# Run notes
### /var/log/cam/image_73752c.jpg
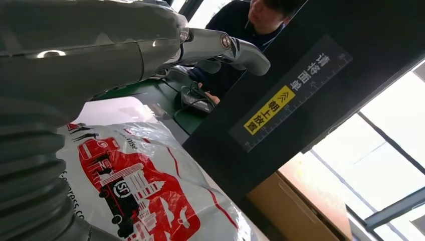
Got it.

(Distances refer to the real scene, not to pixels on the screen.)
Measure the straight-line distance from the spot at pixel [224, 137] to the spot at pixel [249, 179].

3.2 inches

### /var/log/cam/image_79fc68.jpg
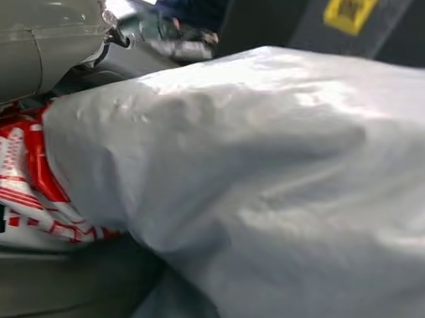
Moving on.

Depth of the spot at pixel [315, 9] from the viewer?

8.4 inches

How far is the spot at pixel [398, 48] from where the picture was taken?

8.4 inches

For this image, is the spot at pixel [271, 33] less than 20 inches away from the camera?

yes

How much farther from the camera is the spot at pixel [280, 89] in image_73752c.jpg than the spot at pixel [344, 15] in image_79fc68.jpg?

4.1 inches

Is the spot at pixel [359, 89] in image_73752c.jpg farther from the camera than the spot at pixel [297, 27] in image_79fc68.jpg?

yes

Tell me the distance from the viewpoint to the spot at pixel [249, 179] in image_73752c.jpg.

14.4 inches

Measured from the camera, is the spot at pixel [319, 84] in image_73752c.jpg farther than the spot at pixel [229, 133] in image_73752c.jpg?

no

